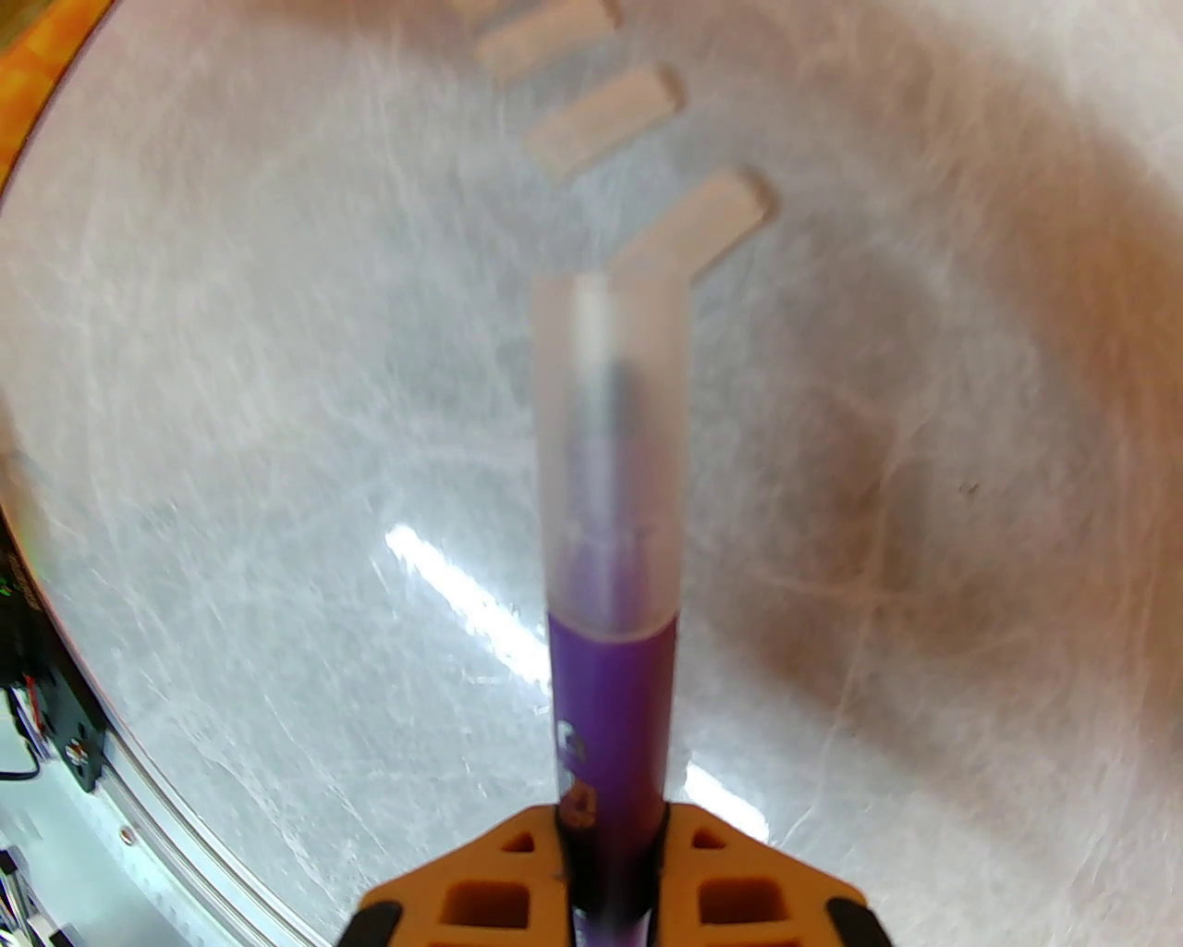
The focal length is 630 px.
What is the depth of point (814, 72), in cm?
11.8
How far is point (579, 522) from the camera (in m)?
0.06
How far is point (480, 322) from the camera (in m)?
0.14
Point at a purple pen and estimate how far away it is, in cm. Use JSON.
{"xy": [610, 333], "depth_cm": 5.8}
